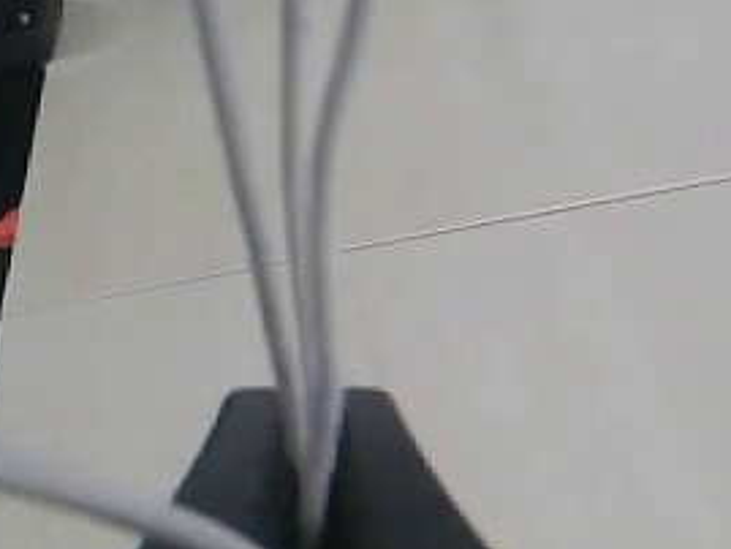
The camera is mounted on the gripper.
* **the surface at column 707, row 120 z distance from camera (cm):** 76.7
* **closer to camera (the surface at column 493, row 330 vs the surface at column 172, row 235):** surface at column 493, row 330
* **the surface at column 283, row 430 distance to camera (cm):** 10.8
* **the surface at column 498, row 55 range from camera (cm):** 86.2
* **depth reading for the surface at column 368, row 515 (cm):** 9.6
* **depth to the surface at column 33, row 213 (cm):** 79.8
